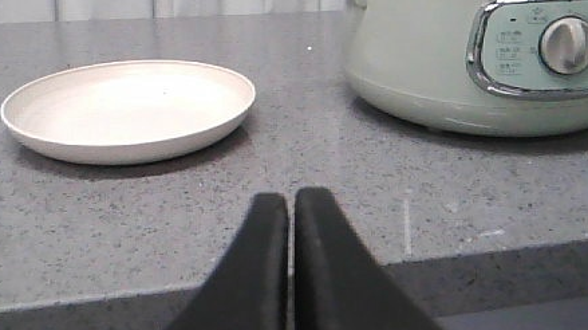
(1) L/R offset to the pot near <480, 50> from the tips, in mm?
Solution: Right: 138mm
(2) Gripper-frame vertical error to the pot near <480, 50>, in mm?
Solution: Down: 86mm
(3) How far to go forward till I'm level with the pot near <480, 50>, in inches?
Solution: 13.0in
